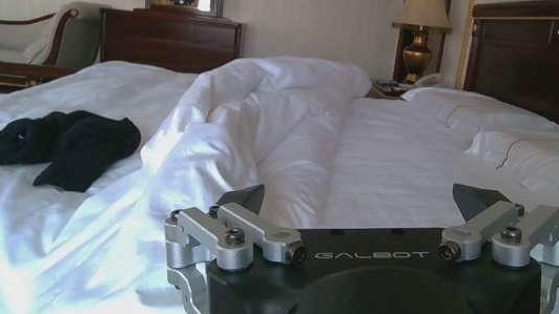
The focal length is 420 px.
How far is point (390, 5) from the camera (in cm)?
420.6
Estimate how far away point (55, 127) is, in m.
0.882
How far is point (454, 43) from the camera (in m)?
2.933
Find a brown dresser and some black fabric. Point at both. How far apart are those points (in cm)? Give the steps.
Brown dresser: at (174, 40), depth ≈ 352.3 cm
Black fabric: at (84, 142), depth ≈ 84.8 cm
Gap in the image plane ≈ 104.6 cm
Depth gap = 352.3 - 84.8 = 267.5 cm
Straight-line distance = √(gap in the image plane² + depth gap²) = √(104.6² + 267.5²) = 287.2 cm
